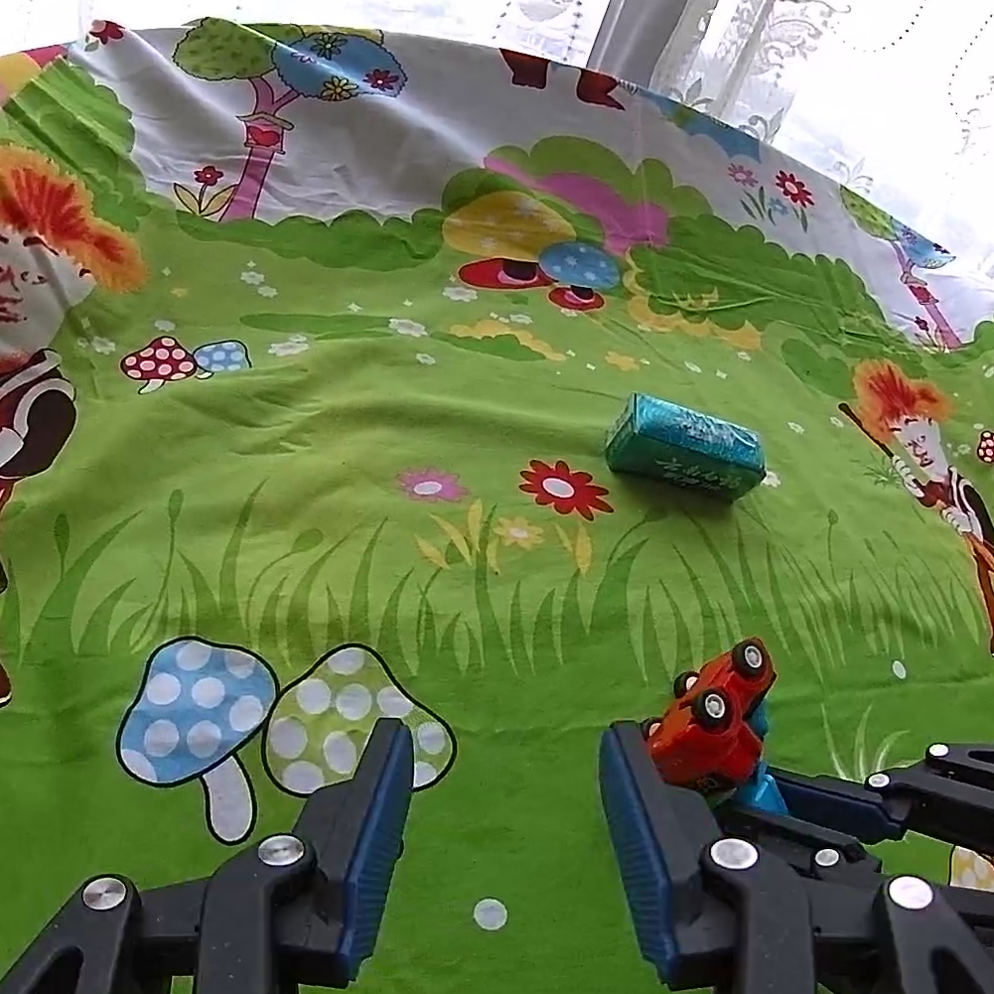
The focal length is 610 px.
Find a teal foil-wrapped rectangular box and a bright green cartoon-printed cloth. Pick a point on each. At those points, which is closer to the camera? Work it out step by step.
Teal foil-wrapped rectangular box: pixel (669, 442), depth ≈ 25.6 cm
Bright green cartoon-printed cloth: pixel (206, 424), depth ≈ 22.9 cm
Compare the depths: 22.9 < 25.6
Closer: bright green cartoon-printed cloth
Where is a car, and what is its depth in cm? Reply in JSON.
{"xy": [708, 738], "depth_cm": 17.8}
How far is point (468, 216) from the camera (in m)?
0.350
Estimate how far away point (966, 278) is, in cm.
44.0
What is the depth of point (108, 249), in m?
0.228
